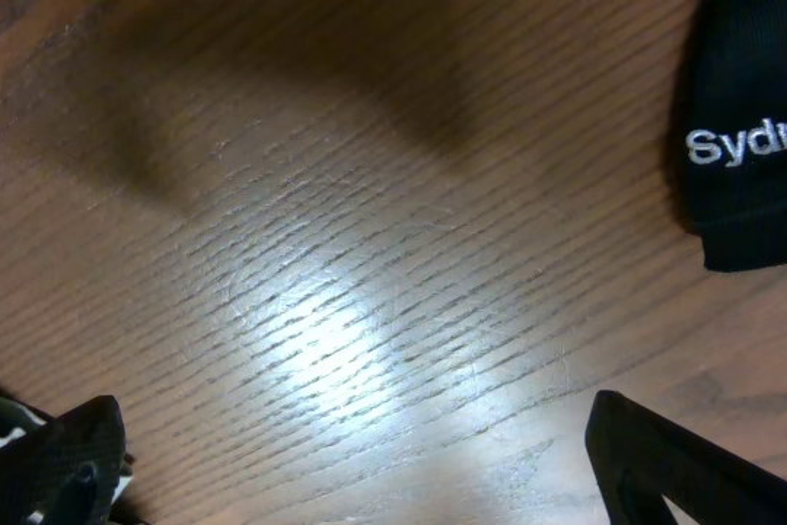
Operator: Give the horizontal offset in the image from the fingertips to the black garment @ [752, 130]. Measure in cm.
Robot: right 10.2cm
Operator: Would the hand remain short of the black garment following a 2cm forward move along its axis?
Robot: yes
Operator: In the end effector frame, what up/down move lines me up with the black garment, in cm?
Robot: up 5.2cm
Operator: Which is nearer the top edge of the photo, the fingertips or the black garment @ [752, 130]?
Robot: the black garment @ [752, 130]
